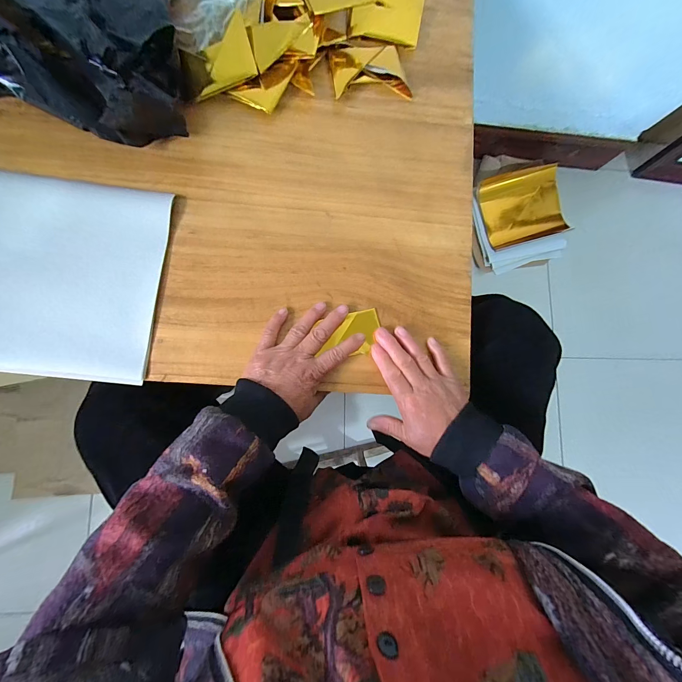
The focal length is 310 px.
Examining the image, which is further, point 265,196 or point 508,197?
point 508,197

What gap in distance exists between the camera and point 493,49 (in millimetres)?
680

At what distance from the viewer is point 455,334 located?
1.258 ft

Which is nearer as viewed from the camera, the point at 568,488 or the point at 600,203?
the point at 568,488

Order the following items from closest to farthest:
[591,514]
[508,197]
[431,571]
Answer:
[431,571]
[591,514]
[508,197]

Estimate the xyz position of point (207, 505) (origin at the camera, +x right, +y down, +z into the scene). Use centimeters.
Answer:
(-11.1, 13.6, 26.1)

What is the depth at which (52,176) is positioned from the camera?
0.363 m

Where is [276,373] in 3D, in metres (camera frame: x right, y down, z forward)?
(-0.068, 0.034, 0.329)

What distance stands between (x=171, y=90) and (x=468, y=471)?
53.3 cm

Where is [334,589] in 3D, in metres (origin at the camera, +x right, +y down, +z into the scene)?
(-0.004, 0.158, 0.200)

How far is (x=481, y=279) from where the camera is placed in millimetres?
909

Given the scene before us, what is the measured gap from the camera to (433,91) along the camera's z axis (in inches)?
16.35

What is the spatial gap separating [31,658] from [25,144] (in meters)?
0.486

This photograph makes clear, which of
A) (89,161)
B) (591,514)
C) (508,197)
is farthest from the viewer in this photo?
(508,197)

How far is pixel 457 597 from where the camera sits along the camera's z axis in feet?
0.633

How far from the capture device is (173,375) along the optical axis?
0.350 metres

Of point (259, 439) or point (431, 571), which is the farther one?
point (259, 439)

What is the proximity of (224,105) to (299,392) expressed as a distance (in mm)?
363

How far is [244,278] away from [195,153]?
16.7 centimetres

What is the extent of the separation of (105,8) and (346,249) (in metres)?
0.331

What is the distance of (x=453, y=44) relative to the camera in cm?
42.3

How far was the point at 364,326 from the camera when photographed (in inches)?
14.68

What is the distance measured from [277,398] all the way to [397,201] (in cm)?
27.9
